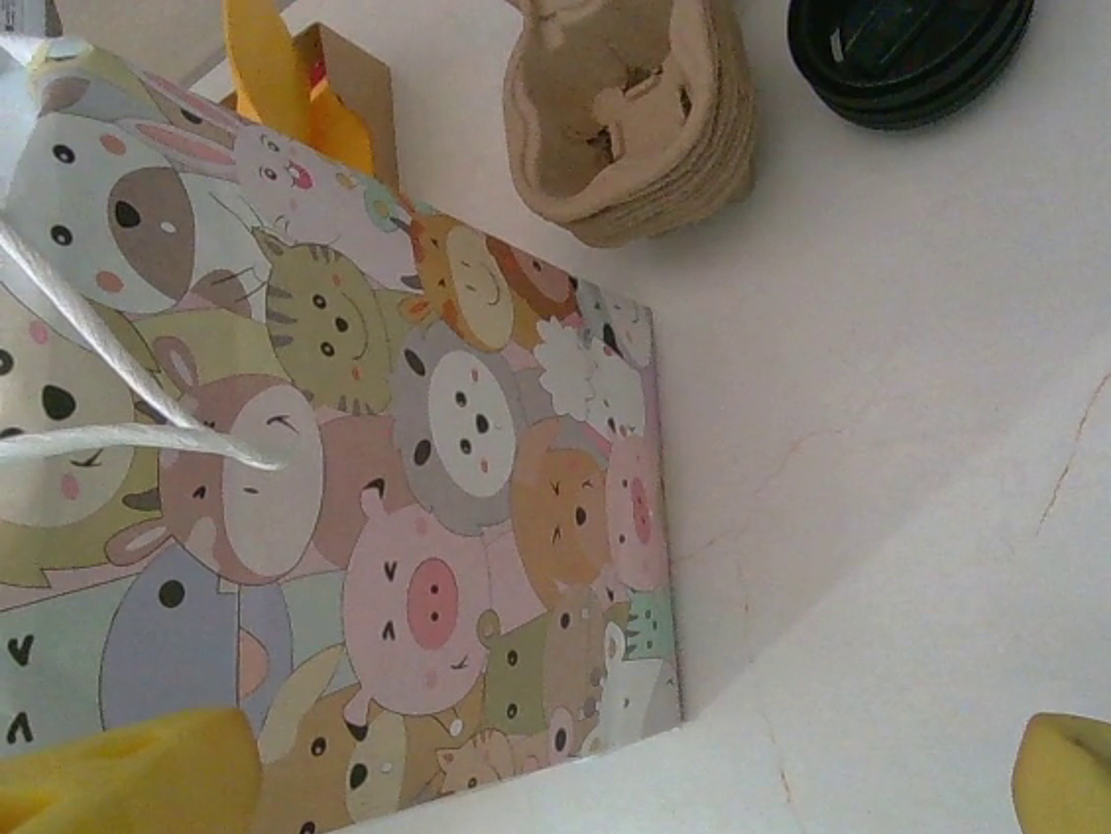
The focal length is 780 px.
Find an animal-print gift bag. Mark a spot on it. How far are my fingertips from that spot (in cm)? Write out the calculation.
Where the fingertips would meet: pixel (636, 748), depth ≈ 9.4 cm
Animal-print gift bag: pixel (329, 447), depth ≈ 19.2 cm
Forward = object depth - fingertip depth = 19.2 - 9.4 = 9.8 cm
Right of the fingertips ≈ -7.5 cm
Down from the fingertips ≈ -4.0 cm
Total distance = √(forward² + right² + down²) = √(9.8² + (-7.5)² + (-4.0)²) = 13.0 cm
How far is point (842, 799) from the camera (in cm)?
31.8
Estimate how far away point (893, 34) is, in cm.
31.3
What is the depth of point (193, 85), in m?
0.764
